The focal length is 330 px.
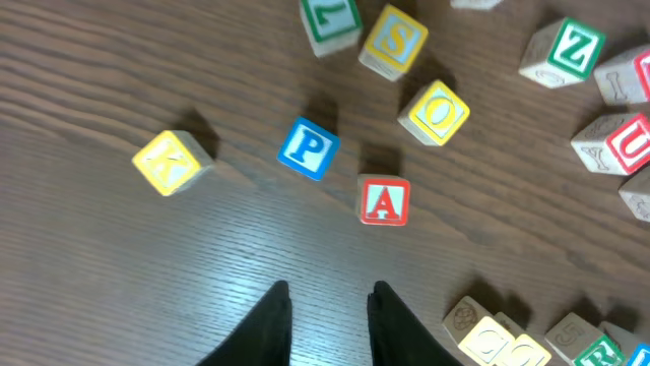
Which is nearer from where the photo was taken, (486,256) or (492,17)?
(492,17)

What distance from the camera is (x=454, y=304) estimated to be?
0.252 m

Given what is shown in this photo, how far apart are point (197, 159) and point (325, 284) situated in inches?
4.99

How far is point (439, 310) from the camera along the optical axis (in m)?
0.252

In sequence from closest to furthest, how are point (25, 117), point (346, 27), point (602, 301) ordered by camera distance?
point (346, 27), point (25, 117), point (602, 301)

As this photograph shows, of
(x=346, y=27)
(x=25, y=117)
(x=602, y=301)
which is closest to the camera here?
(x=346, y=27)

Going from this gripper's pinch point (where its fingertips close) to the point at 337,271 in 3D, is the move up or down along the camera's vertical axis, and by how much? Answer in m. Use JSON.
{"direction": "down", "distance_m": 0.032}

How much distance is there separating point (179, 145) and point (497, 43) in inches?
8.83

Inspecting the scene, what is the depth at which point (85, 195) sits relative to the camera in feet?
0.755

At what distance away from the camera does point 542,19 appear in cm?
22.9

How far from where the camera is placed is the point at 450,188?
0.790ft

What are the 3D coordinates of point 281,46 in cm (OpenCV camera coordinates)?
(-3.1, -9.3, 22.4)

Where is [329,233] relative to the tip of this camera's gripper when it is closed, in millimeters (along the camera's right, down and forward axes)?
(3, 3, 146)

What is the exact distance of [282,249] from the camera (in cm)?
24.1

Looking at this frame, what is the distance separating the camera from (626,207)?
9.79 inches

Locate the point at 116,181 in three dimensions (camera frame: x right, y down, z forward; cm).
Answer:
(-14.8, -0.1, 23.0)

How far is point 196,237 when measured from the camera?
23.7cm

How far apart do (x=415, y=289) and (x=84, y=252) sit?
24.4 cm

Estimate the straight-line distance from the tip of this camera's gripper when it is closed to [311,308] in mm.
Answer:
164

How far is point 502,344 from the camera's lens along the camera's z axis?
0.226 m

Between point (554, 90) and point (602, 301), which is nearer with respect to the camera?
point (554, 90)

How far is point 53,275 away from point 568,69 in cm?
37.6

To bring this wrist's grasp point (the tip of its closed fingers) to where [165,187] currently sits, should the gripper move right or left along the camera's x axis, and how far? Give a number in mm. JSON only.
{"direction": "left", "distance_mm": 98}

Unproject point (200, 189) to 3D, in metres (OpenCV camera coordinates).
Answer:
(-0.090, 0.004, 0.233)

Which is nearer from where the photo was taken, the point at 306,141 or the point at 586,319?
the point at 306,141

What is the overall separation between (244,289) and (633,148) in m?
0.281

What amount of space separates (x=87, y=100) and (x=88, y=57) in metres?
0.028
